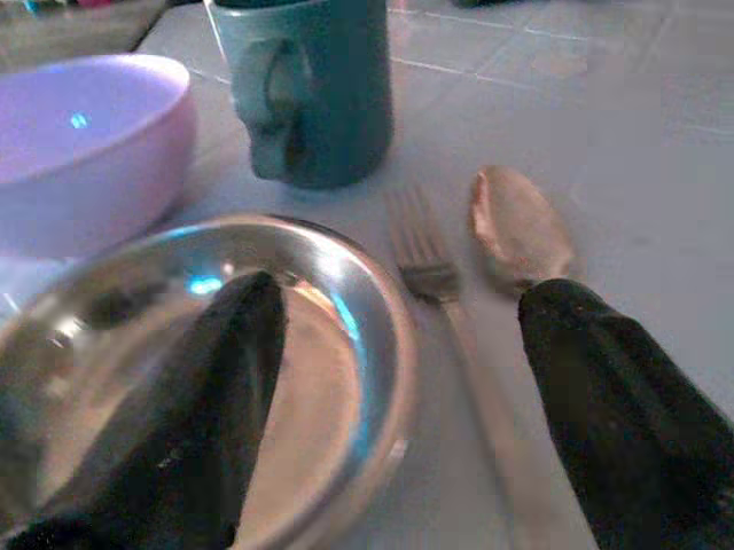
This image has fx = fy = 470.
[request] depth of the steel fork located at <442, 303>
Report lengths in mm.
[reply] 186 millimetres.
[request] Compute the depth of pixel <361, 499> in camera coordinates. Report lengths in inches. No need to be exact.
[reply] Approximately 5 inches.
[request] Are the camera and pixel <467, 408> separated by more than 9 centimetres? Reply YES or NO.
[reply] YES.
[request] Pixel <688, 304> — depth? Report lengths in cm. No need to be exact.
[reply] 18 centimetres, roughly.
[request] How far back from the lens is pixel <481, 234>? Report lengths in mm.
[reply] Around 192 millimetres.
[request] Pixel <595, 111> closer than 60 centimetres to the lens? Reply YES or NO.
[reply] YES.
